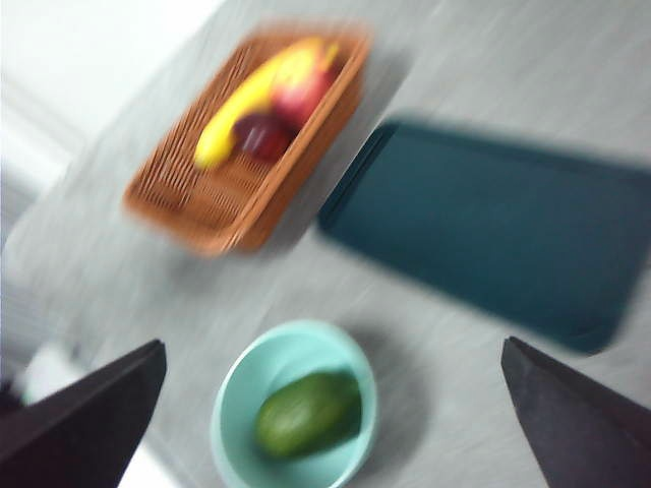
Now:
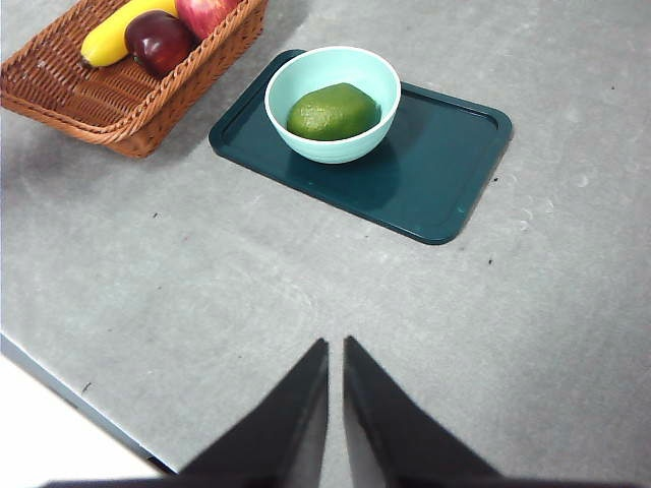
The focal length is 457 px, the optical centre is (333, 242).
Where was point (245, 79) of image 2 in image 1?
[348, 153]
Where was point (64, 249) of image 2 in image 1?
[191, 353]
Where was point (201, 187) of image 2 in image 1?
[308, 283]
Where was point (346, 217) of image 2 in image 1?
[462, 316]
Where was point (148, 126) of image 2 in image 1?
[254, 226]
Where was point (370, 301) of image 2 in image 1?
[497, 431]
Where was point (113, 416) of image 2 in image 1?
out of view
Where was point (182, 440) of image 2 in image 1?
out of view
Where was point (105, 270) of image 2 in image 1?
[224, 377]
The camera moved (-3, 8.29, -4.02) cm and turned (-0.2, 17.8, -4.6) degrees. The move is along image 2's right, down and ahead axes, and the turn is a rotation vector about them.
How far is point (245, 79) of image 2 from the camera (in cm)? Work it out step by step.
In image 1: (348, 153)
Lens distortion: small
Corrected for the turn = (348, 153) rotated by (0.2, -17.8, 4.6) degrees = (210, 144)
Parallax in y = 144 - 79 = 65 px
Pixels from centre = 144 - 242 = -98 px
Depth = (focal length * move down - pixels from centre * move ahead) / parallax = (457 * 8.29 - (-98) * (-4.02)) / 65 = (3788.53 - 393.96) / 65 = 3394.57 / 65 = 52.2 cm
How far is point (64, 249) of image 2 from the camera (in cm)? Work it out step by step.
In image 1: (191, 353)
Lens distortion: small
Corrected for the turn = (191, 353) rotated by (0.2, -17.8, 4.6) degrees = (2, 350)
Parallax in y = 350 - 249 = 101 px
Pixels from centre = 350 - 242 = 108 px
Depth = (focal length * move down - pixels from centre * move ahead) / parallax = (457 * 8.29 - 108 * (-4.02)) / 101 = (3788.53 - (-434.16)) / 101 = 4222.69 / 101 = 41.8 cm
